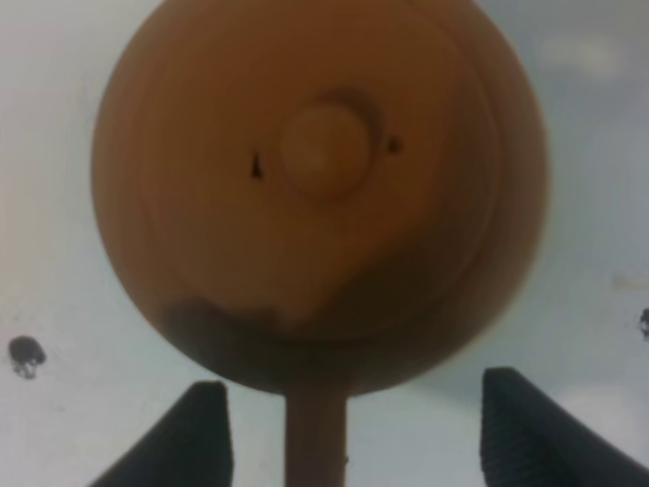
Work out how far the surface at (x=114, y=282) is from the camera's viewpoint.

16.2 cm

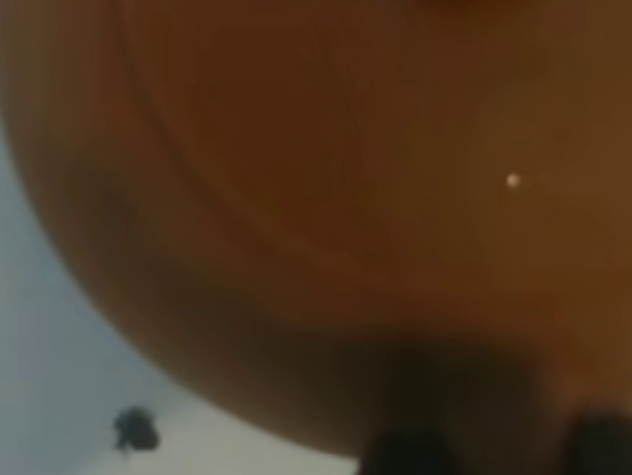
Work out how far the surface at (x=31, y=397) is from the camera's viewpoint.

20.5 cm

